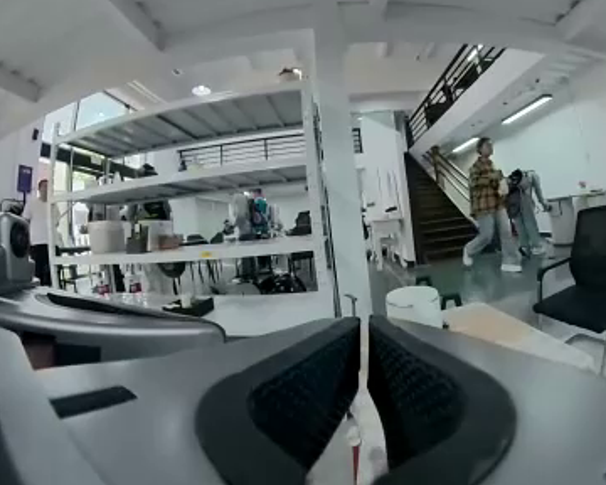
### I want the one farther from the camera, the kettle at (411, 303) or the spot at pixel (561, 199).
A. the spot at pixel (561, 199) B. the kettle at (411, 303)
A.

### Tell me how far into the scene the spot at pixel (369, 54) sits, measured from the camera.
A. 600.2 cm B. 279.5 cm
A.

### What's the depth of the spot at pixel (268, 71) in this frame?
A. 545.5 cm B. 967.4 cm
A.

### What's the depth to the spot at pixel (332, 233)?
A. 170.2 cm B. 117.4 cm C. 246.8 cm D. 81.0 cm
A.

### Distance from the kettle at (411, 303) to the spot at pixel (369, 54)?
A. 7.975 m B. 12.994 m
A.

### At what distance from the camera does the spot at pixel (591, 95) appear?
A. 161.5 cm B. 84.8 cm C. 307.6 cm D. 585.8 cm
A.

